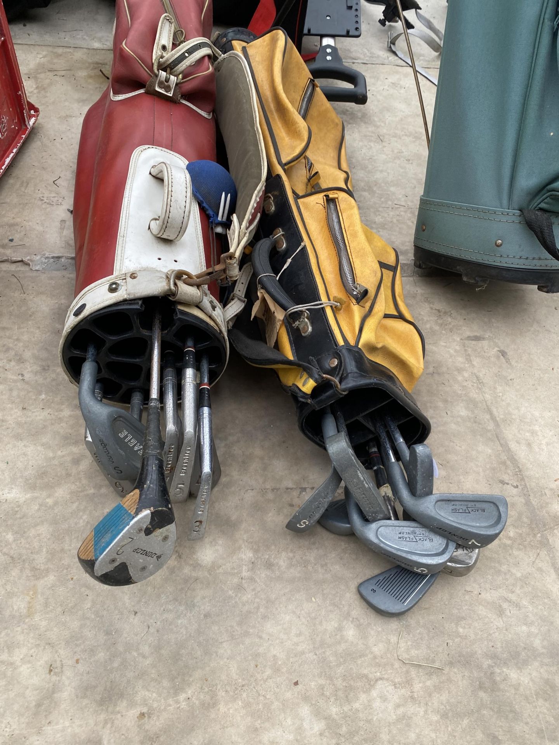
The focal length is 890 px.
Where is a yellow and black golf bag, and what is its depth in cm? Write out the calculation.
Position in the image: (321, 267)
Edges: (268, 35), (363, 461)
Size in pixels = √((363 − 268)² + (461 − 35)²) = 436 px
Physical size ≈ 60.7 cm
Distance from the camera = focal length × physical size ÷ size in pixels = 890 × 60.7 ÷ 436 = 123.9 cm
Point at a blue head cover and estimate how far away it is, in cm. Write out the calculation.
Position in the image: (212, 189)
Edges: (200, 160), (227, 225)
Size in pixels = √((227 − 200)² + (225 − 160)²) = 70 px
Physical size ≈ 9.8 cm
Distance from the camera = focal length × physical size ÷ size in pixels = 890 × 9.8 ÷ 70 = 124.6 cm
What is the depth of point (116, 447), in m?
1.049
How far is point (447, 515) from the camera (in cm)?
105.7
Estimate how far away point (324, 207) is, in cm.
129.5
